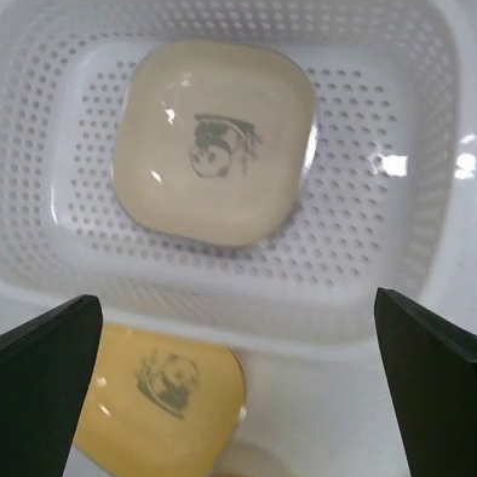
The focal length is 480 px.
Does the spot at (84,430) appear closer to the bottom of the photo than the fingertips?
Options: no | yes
yes
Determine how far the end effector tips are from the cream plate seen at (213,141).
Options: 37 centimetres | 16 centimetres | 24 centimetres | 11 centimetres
24 centimetres
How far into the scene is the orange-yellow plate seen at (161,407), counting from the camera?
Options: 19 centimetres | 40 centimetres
40 centimetres
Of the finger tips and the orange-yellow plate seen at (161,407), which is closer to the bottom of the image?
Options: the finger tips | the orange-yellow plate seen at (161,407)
the orange-yellow plate seen at (161,407)
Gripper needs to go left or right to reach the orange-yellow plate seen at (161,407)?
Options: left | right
left
